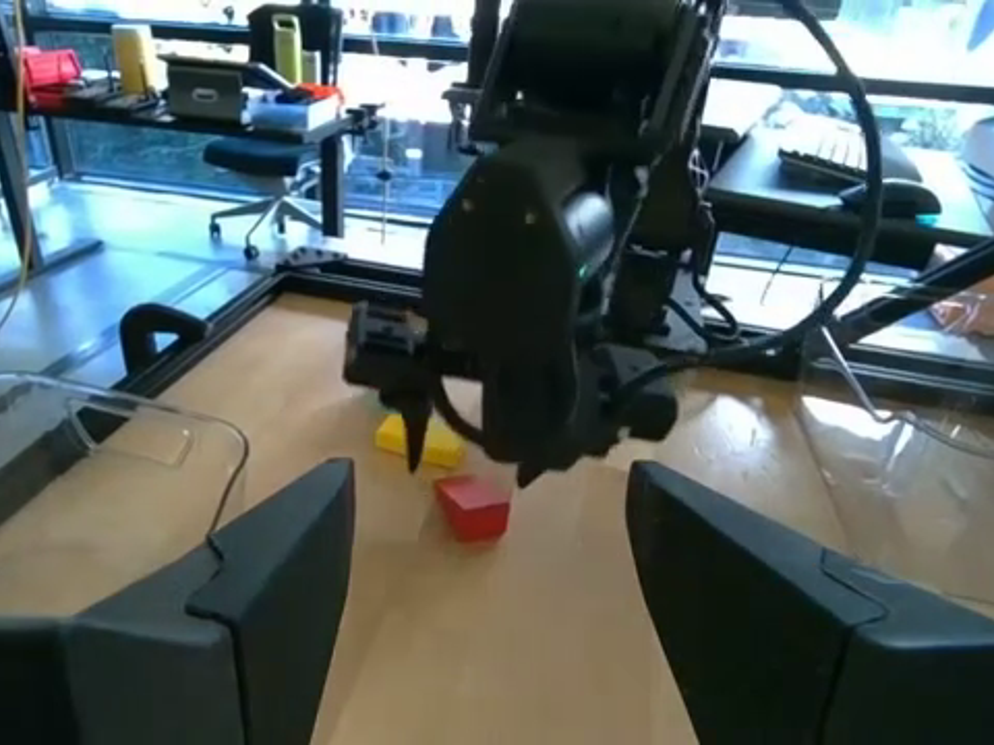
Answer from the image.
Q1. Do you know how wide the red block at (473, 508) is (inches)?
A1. I'd say 1.7 in.

